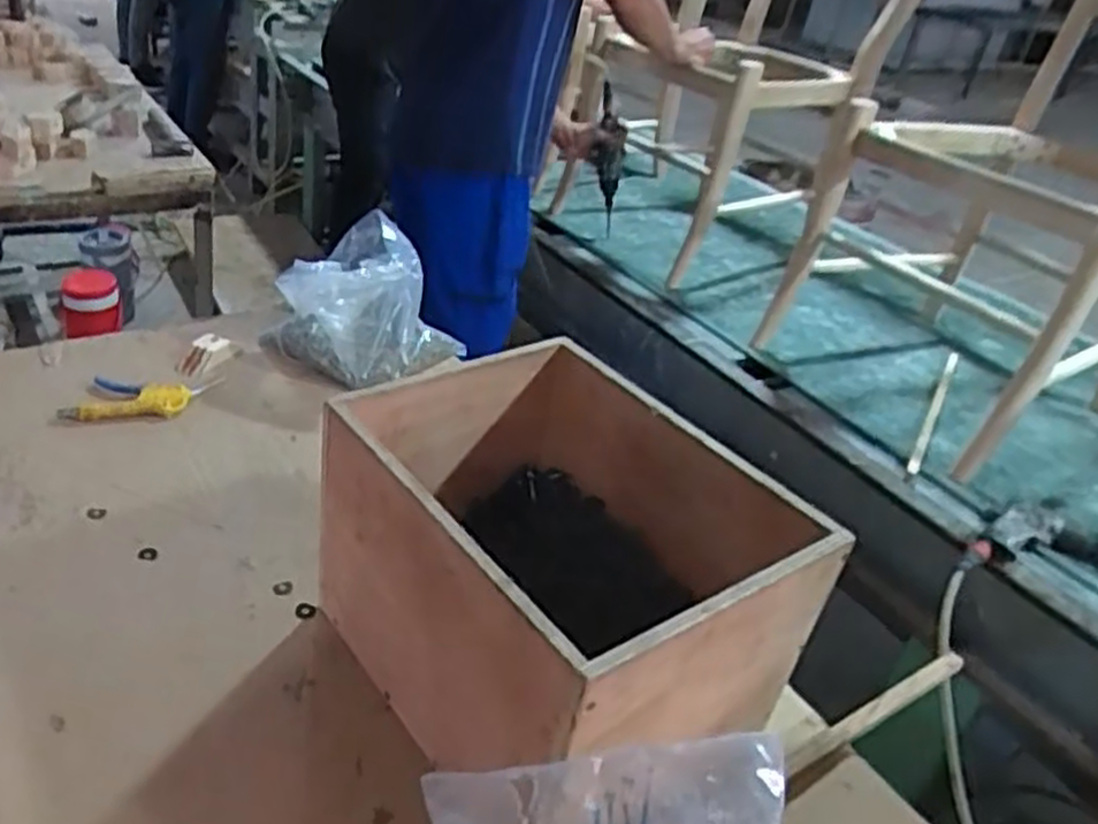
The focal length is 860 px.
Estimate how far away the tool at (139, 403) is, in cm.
108.9
